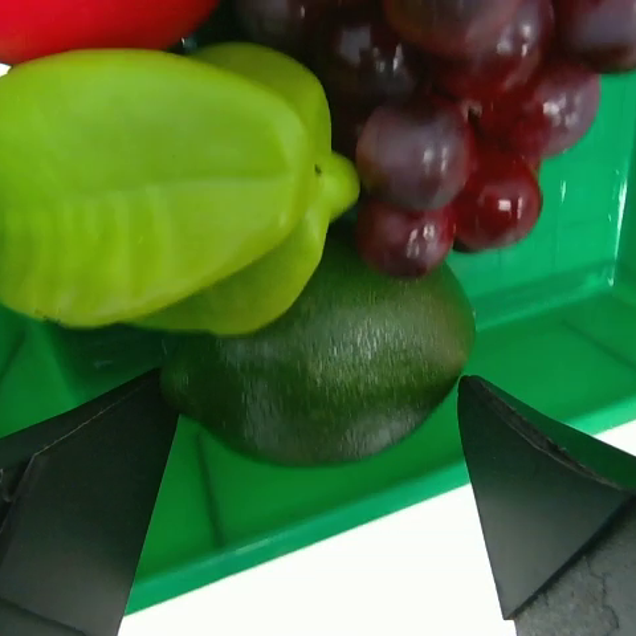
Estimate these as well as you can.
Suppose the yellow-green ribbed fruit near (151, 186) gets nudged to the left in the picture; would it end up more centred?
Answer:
No.
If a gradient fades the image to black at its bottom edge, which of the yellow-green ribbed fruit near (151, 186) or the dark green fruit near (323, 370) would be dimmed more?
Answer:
The dark green fruit.
